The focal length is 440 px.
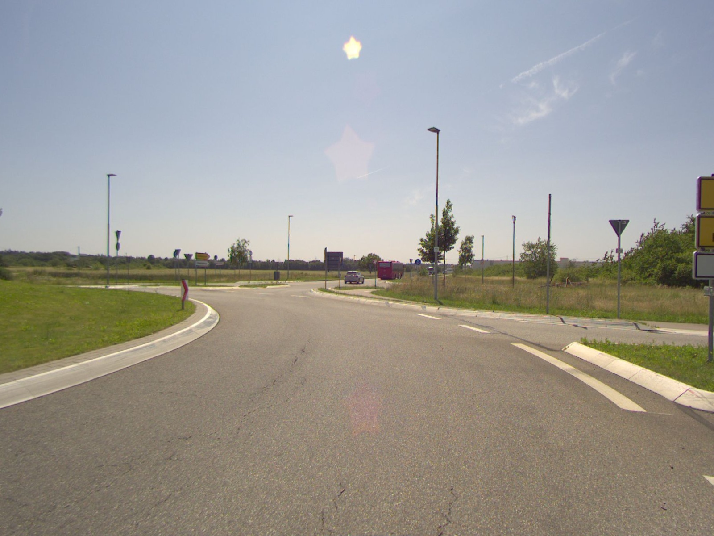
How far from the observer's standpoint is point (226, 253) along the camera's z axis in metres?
58.1

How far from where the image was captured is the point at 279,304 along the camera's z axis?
50.6 feet

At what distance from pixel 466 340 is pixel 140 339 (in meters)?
5.99

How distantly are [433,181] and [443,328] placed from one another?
12208 mm

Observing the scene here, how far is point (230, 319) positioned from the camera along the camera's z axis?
1082 cm

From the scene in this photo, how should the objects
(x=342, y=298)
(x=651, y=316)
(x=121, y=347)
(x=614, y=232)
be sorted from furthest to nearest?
(x=342, y=298), (x=651, y=316), (x=614, y=232), (x=121, y=347)

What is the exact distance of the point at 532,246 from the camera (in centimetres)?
7573

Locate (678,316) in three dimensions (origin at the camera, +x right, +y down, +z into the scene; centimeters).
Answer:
(1181, 172, 1565)

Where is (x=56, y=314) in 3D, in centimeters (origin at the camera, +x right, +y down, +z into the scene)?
(-578, 86, 868)

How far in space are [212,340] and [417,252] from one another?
28.5 meters

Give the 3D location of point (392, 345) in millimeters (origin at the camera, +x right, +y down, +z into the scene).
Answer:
(651, 1370, 8033)

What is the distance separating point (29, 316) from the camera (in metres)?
8.15

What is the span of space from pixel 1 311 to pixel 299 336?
5320mm

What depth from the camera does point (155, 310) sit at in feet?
34.1

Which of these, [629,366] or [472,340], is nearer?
[629,366]

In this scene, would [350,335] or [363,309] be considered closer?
[350,335]

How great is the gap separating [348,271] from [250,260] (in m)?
12.7

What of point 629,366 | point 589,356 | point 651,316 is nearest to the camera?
point 629,366

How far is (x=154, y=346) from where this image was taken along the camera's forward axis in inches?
276

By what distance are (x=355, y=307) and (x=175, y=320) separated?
7058mm

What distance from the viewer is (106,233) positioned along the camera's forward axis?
34.0 meters

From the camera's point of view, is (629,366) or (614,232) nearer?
(629,366)

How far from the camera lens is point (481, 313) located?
1459 centimetres
